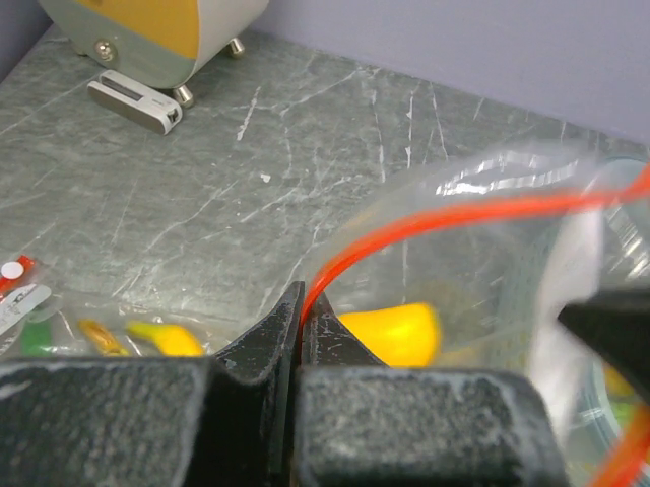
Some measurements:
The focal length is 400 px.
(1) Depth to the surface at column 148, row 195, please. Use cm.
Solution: About 43.3 centimeters.
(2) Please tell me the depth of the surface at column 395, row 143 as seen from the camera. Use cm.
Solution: About 55.2 centimeters from the camera.
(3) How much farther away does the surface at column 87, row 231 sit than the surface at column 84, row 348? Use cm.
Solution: About 5.8 centimeters.
